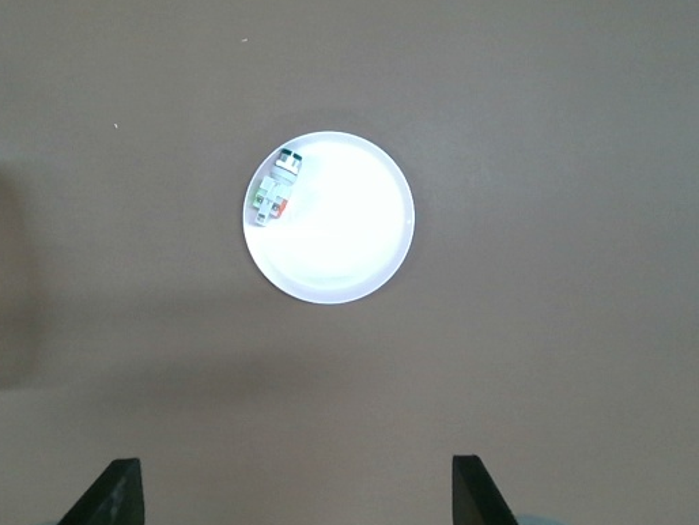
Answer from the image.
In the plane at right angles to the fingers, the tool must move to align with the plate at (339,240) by 0.9 inches right and 2.0 inches up.
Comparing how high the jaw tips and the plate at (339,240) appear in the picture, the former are lower.
